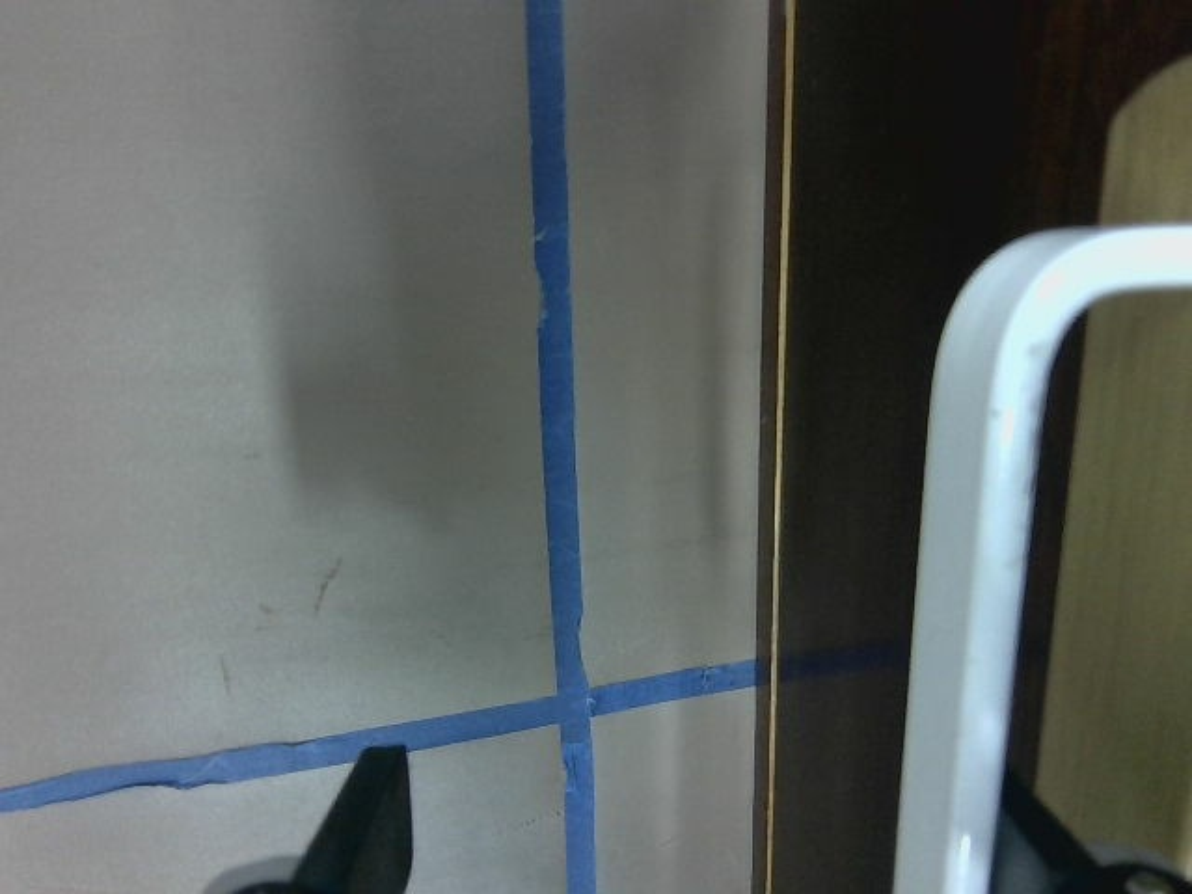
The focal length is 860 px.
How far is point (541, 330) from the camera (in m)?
0.247
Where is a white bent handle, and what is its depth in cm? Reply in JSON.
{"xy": [1019, 302], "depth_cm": 12.2}
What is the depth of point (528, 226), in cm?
24.0
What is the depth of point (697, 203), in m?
0.251
